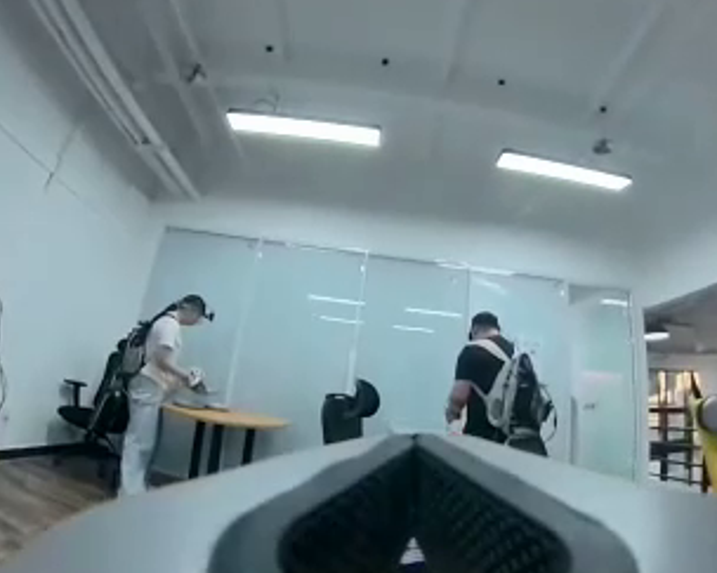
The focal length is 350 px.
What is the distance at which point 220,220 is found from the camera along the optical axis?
11.447 ft

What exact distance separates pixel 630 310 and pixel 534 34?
121.19 inches

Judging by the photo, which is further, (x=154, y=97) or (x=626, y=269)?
(x=626, y=269)

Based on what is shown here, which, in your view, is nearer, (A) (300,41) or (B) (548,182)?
(A) (300,41)

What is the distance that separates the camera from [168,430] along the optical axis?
2919 millimetres

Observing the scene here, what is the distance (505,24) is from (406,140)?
148.6cm

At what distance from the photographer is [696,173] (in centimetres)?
267.0

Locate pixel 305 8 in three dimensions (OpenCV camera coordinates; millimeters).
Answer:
(-473, -2156, 2335)

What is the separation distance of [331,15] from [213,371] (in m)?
3.124

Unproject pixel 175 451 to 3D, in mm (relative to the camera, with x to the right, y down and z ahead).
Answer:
(-1613, 1440, 2868)

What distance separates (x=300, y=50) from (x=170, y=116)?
4.885 ft

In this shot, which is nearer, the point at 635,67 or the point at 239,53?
the point at 635,67

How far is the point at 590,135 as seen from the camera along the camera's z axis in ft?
8.893

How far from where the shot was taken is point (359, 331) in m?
3.210

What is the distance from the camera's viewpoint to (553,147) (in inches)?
122.66

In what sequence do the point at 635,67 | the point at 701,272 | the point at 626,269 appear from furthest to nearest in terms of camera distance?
the point at 626,269
the point at 701,272
the point at 635,67

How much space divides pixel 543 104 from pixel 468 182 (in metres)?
1.176

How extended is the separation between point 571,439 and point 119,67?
17.404 ft

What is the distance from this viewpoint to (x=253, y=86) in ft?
9.251

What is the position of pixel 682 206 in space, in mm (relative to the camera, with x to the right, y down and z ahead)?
(3480, -840, 2857)

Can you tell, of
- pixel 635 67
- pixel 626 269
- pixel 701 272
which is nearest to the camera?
pixel 635 67

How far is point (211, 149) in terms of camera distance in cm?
361.6

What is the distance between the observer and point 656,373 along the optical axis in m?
4.494
